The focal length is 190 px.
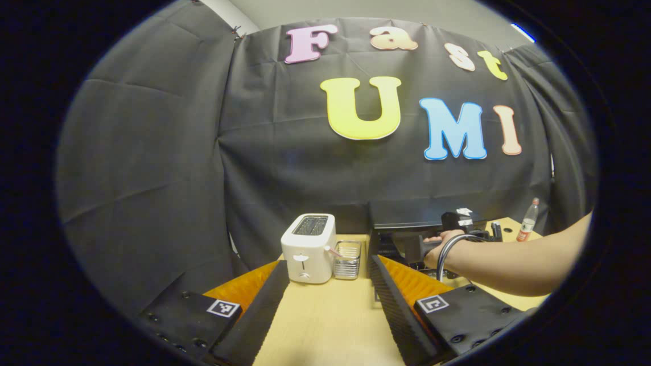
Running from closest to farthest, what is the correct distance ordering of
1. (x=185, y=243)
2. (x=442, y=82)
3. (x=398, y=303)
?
(x=398, y=303) → (x=185, y=243) → (x=442, y=82)

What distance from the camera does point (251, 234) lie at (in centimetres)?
85.2

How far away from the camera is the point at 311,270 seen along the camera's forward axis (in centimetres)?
43.4

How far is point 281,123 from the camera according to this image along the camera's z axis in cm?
71.8

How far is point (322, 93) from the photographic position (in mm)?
681

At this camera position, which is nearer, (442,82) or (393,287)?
(393,287)

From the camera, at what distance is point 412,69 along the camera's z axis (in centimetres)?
60.5

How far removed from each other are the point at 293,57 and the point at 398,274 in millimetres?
988

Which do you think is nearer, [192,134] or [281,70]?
[192,134]

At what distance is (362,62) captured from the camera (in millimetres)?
639

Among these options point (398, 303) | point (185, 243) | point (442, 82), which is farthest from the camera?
point (442, 82)

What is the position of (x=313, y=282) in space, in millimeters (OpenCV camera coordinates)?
(-34, 319, 444)

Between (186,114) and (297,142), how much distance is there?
48.7 cm

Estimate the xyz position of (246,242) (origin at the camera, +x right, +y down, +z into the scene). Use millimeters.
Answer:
(-420, 359, 854)

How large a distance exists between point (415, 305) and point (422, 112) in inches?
31.44

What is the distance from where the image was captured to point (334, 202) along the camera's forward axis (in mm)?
770

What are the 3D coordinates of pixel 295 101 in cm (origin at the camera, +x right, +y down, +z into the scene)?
(-12.7, -39.5, 70.0)

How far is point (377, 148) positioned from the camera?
0.694 m

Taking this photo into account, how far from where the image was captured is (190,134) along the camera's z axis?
0.534 m

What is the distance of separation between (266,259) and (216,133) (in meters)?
0.782

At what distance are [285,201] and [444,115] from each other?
2.761 ft

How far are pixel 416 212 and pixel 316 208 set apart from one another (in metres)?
0.429

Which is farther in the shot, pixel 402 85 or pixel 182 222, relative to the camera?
pixel 402 85
